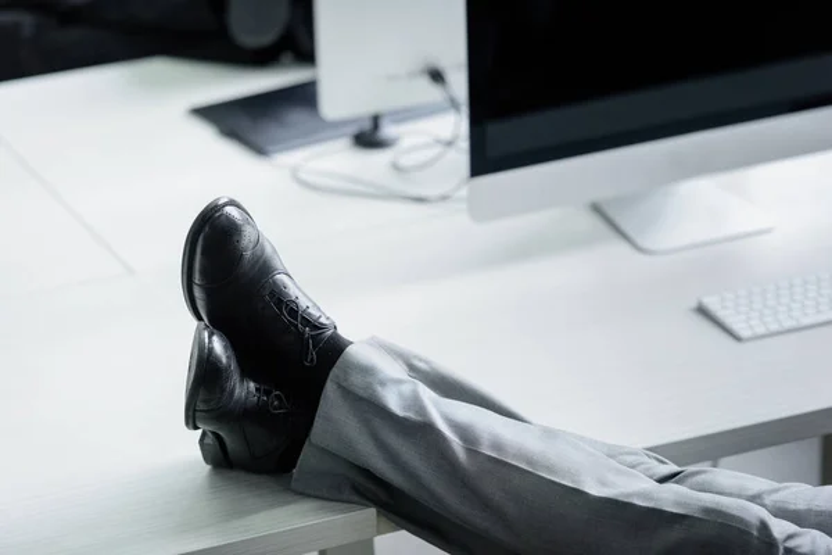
What's the camera's distance to the shoe sole near [190, 401] (meters)? No need to be exact.
=> Approx. 2.5 metres
Compute the depth of the shoe toe cap near [223, 244] in camera coordinates. Report lengths in meters. No need to be exact.
=> Approx. 2.6 metres
Tell me the distance between the shoe lace near [305, 329] and the spot at [508, 461]. Report lengths in meters. No need to be exact.
=> Approx. 0.3 metres
What distance separates the spot at [76, 28] from the camera (meters)? No need to be exact.
=> Approx. 4.4 metres
depth check: the monitor stand near [682, 217] vs the shoe lace near [305, 329], which is farther
=> The monitor stand
